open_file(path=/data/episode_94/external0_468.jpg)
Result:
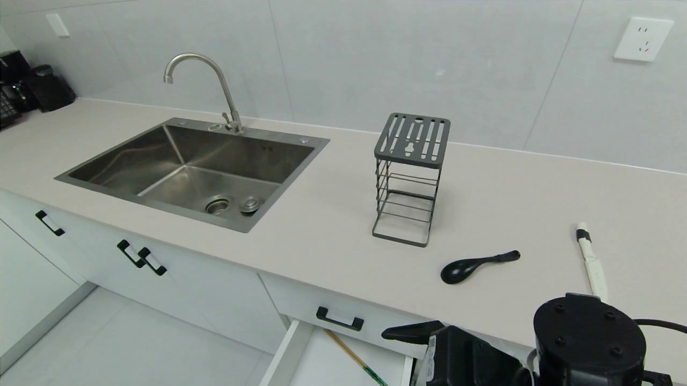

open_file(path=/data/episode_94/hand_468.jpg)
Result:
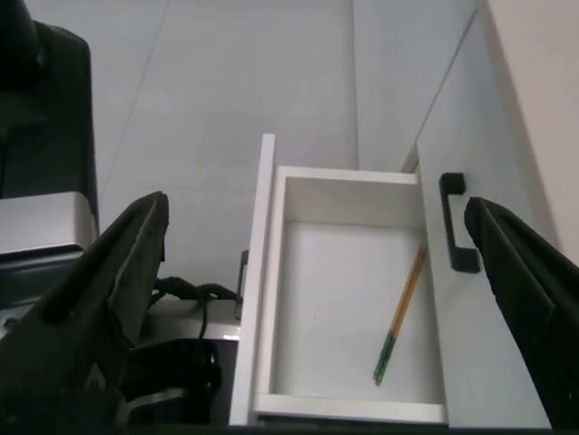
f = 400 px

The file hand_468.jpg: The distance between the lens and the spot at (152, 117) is 1181 mm.
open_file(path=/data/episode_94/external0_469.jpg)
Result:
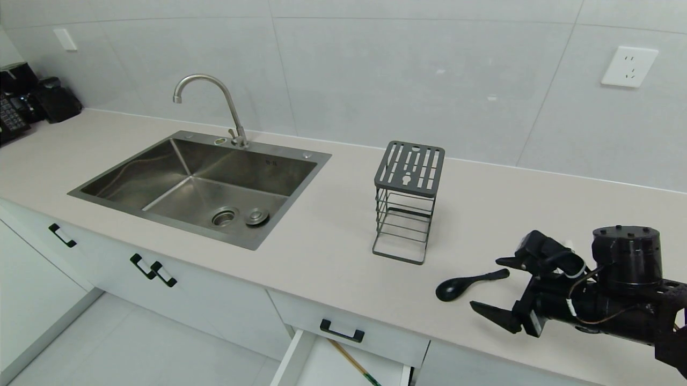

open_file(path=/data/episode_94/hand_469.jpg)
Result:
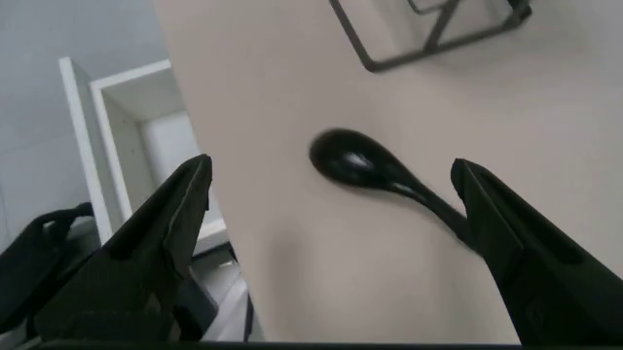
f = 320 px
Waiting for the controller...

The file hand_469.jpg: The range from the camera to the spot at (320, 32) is 230 mm.
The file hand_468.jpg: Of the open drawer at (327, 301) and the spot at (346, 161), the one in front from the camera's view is the open drawer at (327, 301).
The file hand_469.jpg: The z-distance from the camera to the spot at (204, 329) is 668 mm.
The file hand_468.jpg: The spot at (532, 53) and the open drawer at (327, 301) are 418 mm apart.
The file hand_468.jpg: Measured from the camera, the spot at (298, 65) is 1240 mm away.
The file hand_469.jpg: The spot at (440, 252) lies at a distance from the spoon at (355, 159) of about 75 mm.
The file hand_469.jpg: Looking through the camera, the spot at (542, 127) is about 228 mm away.
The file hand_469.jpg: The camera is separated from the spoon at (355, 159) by 193 mm.
